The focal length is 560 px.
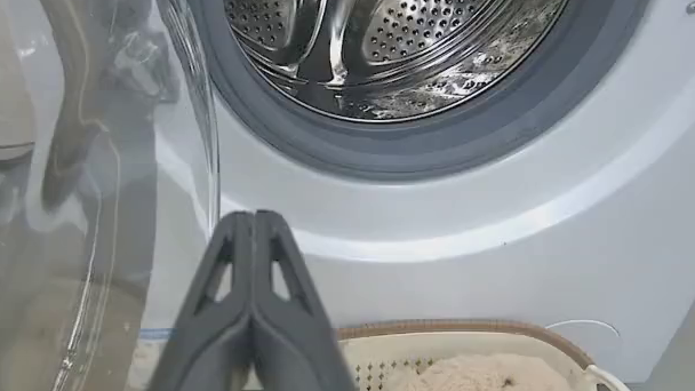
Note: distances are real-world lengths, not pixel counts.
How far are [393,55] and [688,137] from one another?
0.415 m

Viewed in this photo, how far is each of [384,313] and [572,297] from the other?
185 mm

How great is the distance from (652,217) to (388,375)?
0.935ft

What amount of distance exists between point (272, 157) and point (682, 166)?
1.128 ft

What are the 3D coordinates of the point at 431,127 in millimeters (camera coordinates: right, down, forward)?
(72, -60, 512)

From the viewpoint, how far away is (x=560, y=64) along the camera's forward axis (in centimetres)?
47.3

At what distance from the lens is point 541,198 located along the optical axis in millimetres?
533

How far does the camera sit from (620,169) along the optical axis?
20.19 inches

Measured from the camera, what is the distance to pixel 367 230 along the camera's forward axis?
539 millimetres

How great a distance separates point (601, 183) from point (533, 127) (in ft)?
0.279

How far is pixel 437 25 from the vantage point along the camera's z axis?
756 mm

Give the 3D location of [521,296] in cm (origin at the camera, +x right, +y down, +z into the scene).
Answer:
(17.0, 10.1, 58.4)

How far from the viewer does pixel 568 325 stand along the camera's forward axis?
2.020 ft

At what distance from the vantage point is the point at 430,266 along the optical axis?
0.553 metres

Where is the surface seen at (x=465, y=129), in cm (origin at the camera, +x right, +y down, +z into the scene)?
(10.0, -5.6, 50.2)

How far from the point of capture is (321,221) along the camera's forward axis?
1.735 ft

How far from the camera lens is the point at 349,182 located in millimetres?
509

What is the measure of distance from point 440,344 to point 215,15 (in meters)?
0.388
